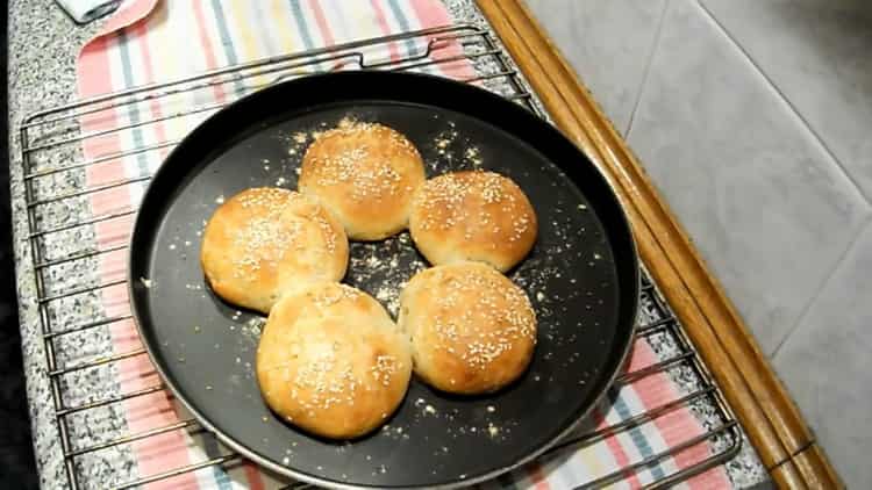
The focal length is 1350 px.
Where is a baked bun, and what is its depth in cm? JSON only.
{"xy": [333, 361], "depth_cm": 76.4}
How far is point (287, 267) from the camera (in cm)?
80.6
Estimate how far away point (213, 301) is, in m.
0.81
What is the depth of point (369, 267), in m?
0.84
